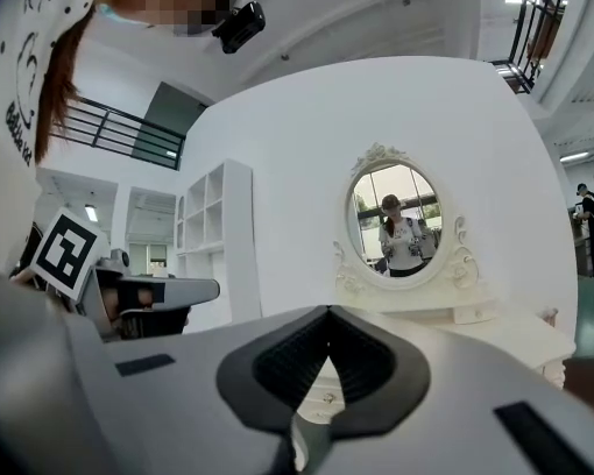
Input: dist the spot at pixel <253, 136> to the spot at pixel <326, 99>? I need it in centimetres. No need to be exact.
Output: 80 centimetres.
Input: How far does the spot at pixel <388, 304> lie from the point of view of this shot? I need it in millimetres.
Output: 719 millimetres.
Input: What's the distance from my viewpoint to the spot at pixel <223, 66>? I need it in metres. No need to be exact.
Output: 3.42 metres.
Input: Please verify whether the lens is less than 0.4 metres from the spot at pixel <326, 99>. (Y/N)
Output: N.
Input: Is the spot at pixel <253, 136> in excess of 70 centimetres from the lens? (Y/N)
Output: Y.
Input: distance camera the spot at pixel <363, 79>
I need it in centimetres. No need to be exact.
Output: 84 centimetres.
